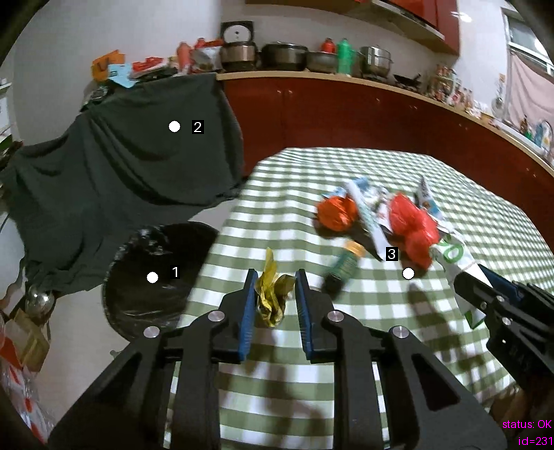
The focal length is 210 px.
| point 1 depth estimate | 13 inches |
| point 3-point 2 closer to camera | point 3 |
